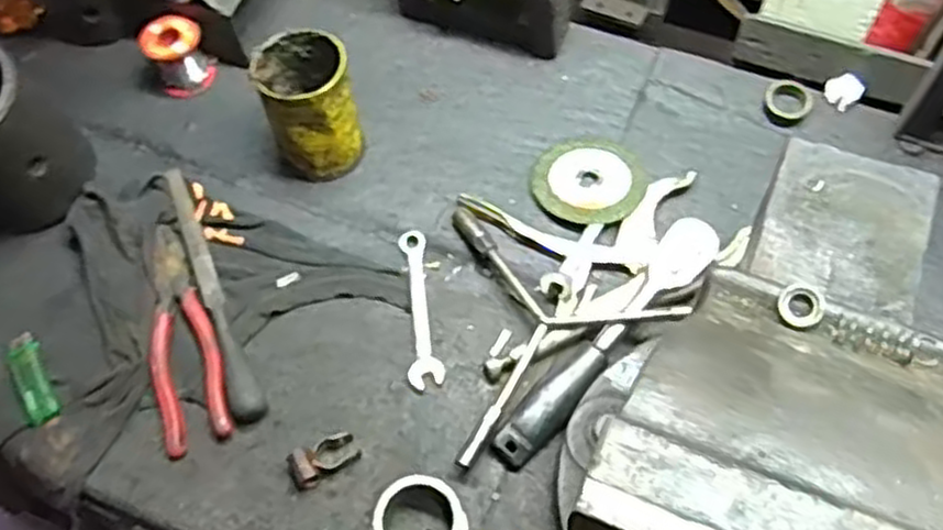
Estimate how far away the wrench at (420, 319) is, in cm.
67.4
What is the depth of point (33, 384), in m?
0.65
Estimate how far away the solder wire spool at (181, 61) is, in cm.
78.0
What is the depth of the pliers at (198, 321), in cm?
66.4
